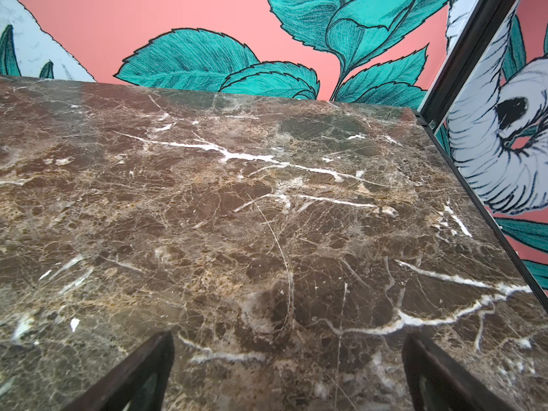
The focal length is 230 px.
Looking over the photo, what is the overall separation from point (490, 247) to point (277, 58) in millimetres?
367

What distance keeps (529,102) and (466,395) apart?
36.8 centimetres

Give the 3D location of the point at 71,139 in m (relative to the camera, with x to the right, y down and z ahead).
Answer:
(-0.232, -0.071, 0.282)

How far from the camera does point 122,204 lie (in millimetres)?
226

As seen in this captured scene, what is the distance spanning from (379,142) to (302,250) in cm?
19.9

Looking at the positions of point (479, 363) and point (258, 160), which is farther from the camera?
point (258, 160)

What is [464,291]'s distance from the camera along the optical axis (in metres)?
0.18

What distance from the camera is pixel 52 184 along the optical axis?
9.40 inches

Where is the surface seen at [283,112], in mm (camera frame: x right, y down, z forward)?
(16, -128, 345)

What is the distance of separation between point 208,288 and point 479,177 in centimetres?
39.4

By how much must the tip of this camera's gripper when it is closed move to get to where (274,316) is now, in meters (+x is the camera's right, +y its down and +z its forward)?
(-0.004, 0.023, 0.074)

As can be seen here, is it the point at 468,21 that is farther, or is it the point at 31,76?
the point at 31,76

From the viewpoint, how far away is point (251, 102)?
357 millimetres

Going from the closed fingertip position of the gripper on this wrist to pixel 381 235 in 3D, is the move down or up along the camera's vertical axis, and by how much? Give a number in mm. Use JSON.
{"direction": "up", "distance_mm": 26}

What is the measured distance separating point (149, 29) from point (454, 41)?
45.8 centimetres

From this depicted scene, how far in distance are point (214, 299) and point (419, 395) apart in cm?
13.6

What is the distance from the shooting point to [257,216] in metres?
0.22

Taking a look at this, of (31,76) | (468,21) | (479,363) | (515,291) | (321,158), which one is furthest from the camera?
(31,76)

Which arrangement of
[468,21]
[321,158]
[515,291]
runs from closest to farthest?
[515,291] → [321,158] → [468,21]

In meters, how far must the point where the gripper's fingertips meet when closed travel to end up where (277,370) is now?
0.07

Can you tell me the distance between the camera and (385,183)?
0.856 feet

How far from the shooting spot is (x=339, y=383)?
0.467 feet

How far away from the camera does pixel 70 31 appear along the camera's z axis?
36.3 cm

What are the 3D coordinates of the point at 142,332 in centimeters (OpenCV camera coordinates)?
(-8.8, 8.0, 15.8)

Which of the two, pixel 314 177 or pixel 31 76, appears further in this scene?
pixel 31 76

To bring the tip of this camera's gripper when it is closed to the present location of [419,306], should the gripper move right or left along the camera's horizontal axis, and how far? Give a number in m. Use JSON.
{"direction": "right", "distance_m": 0.111}

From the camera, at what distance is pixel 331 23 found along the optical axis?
0.34 meters
